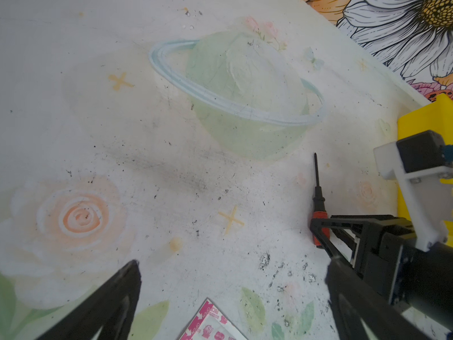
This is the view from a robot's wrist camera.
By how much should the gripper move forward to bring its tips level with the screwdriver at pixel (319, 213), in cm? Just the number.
13.2

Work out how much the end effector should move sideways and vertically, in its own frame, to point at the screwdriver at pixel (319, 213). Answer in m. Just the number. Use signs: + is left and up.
[-0.112, -0.076]

